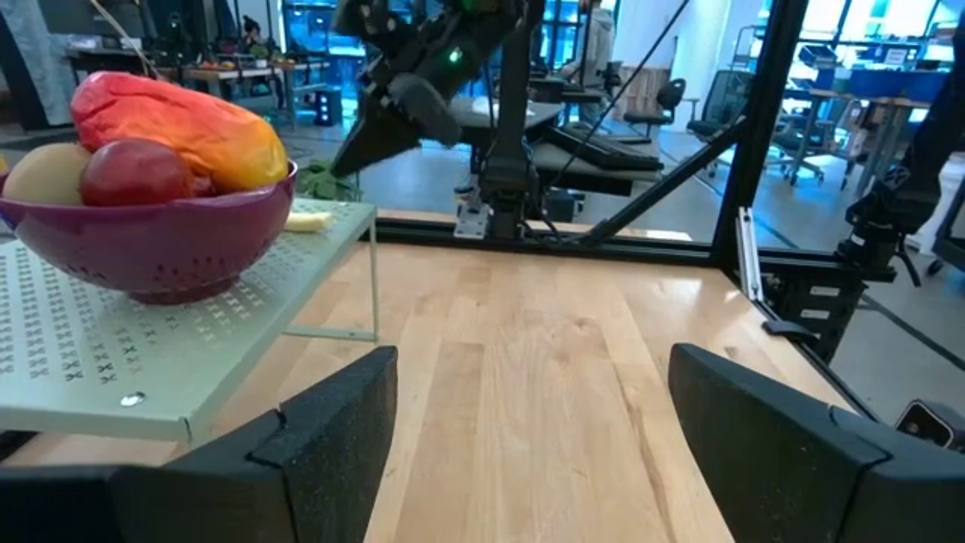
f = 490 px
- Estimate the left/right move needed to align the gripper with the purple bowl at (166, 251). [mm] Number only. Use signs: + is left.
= 164
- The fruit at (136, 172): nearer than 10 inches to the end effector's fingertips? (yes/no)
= Yes.
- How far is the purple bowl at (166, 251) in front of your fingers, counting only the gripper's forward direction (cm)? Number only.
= 12.5
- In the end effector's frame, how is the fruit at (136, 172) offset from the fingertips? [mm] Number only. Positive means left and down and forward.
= [170, -25, 126]
